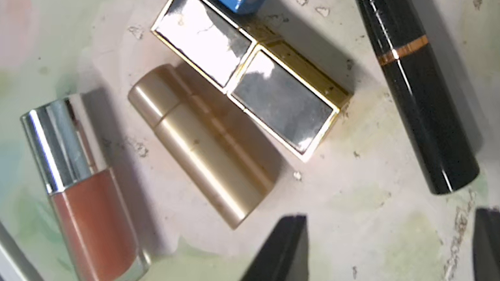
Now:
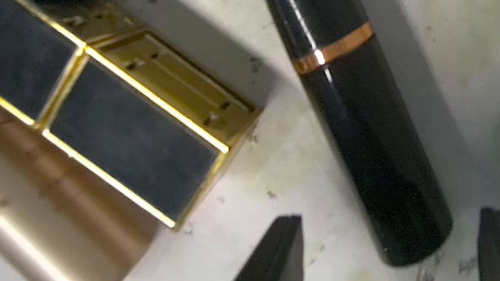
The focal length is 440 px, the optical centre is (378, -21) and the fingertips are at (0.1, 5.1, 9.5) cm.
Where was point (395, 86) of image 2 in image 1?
[442, 78]
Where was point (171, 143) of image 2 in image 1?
[305, 105]
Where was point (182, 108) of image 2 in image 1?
[311, 84]
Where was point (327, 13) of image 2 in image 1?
[399, 29]
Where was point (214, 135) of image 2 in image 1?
[330, 101]
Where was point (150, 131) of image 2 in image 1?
[292, 97]
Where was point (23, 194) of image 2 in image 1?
[205, 138]
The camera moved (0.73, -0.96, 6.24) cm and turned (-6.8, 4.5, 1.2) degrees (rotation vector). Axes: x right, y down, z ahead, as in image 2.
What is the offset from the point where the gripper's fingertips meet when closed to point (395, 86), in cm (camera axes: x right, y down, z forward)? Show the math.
Match in image 1: (442, 78)
Lens distortion: small
Without the rotation = (442, 78) rotated by (6.8, -4.5, -1.2) degrees = (408, 23)
Shift in y = 23 - 86 = -63 px
Pixels from centre = 23 - (-21) = 44 px
Depth = (focal length * move down - pixels from centre * move ahead) / shift = (440 * (-0.96) - 44 * 6.24) / (-63) = (-422.4 - 274.56) / (-63) = -696.96 / (-63) = 11.1 cm
Right of the camera ~ 0.4 cm
Down from the camera ~ 2.5 cm
Offset = (right, down, depth) - fingertips = (0.4, 2.5, 11.1) - (0.1, 5.1, 9.5) = (0.3, -2.6, 1.6) cm
Would the fingertips close on that exact spot? no
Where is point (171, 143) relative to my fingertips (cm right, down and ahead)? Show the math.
Match in image 1: (305, 105)
Lens distortion: small
Without the rotation = (305, 105) rotated by (6.8, -4.5, -1.2) degrees = (273, 53)
Shift in x = 273 - 171 = 102 px
Pixels from centre = 273 - 378 = -105 px
Depth = (focal length * move right - pixels from centre * move ahead) / shift = (440 * 0.73 - (-105) * 6.24) / 102 = (321.2 - (-655.2)) / 102 = 976.4 / 102 = 9.6 cm
Right of the camera ~ -4.5 cm
Down from the camera ~ 3.3 cm
Offset = (right, down, depth) - fingertips = (-4.5, 3.3, 9.6) - (0.1, 5.1, 9.5) = (-4.6, -1.8, 0.1) cm
Would the fingertips close on that exact spot? maybe
